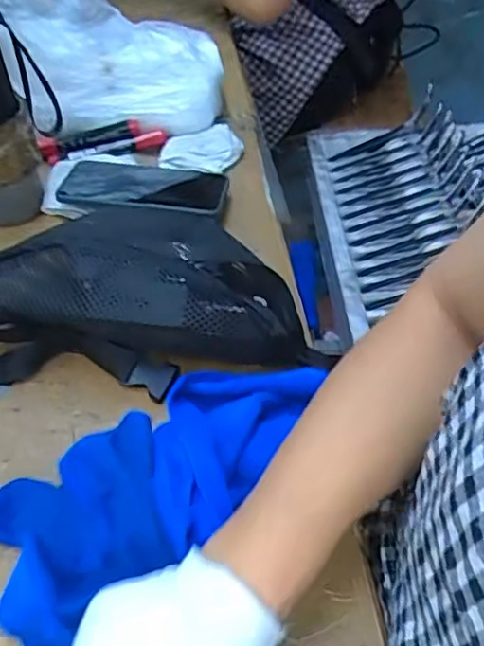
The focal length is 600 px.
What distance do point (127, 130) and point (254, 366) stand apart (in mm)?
358

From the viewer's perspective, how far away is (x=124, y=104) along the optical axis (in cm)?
67.9

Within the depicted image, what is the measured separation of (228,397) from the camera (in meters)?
0.443

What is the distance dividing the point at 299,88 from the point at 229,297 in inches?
28.73

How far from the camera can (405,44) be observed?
1123 mm

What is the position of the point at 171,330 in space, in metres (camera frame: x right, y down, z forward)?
(-0.051, 0.006, 0.436)

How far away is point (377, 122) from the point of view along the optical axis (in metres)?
1.231

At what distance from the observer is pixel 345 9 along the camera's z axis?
101.6 cm

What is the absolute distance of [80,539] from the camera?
348mm

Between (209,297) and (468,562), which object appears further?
(209,297)

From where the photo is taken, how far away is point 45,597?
33.1 centimetres

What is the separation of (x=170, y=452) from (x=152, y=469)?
1.9cm

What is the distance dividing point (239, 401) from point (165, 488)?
9.2cm

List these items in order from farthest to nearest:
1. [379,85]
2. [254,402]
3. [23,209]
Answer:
1. [379,85]
2. [23,209]
3. [254,402]

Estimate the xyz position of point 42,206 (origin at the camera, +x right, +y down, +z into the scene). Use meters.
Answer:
(-0.209, -0.121, 0.633)

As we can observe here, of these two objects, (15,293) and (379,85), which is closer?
(15,293)

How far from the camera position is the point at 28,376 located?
47.9 centimetres

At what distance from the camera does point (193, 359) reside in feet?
1.544

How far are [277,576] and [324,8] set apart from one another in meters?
0.964

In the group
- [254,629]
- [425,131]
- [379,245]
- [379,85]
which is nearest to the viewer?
[254,629]

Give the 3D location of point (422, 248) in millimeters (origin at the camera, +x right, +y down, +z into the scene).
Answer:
(258, -105, 869)

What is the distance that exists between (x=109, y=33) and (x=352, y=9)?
0.507 meters

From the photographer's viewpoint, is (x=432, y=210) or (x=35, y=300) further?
(x=432, y=210)
